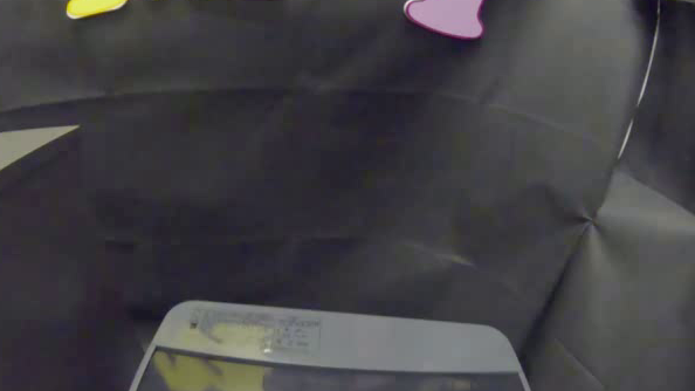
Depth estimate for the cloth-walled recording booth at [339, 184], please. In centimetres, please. roughly 67.2cm
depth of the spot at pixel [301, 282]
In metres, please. roughly 0.767m
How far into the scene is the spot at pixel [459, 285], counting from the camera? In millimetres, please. roughly 742mm
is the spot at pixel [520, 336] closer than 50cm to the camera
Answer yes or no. no
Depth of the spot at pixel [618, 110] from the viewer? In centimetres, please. roughly 52.4cm
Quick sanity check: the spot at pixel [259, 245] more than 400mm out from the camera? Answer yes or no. yes
